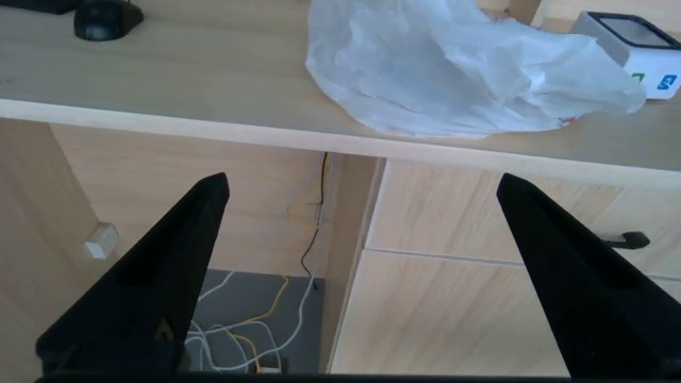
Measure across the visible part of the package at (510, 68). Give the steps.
Real size ≈ 25.0 cm
Endpoints: (308, 68), (621, 68)
Apparent size = 621 − 308 = 313 px
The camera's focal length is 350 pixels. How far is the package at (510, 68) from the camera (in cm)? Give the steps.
Distance = focal length × real size ÷ apparent size = 350 × 25.0 ÷ 313 = 28.0 cm
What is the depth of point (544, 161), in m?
0.291
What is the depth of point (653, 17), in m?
0.689
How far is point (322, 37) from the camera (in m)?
0.348
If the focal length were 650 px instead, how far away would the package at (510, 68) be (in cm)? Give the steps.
Distance = focal length × real size ÷ apparent size = 650 × 25.0 ÷ 313 = 51.9 cm
